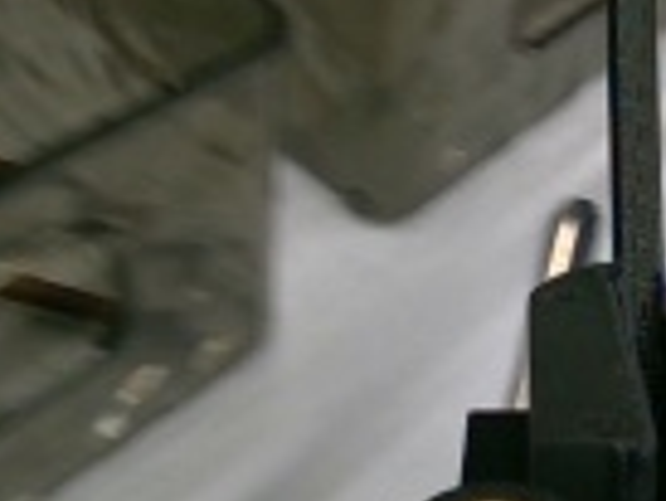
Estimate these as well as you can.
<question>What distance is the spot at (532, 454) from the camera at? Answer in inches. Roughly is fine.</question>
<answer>3 inches.</answer>
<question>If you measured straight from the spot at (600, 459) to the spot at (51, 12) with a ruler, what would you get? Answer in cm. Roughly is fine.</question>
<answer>17 centimeters.</answer>
